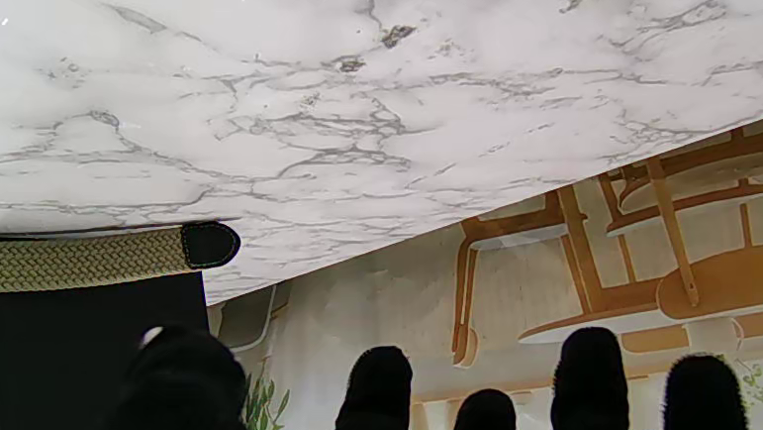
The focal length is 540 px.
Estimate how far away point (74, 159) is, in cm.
24.5
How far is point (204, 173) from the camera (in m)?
0.291
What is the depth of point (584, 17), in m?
0.203
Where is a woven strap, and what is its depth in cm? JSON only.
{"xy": [12, 266], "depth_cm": 31.4}
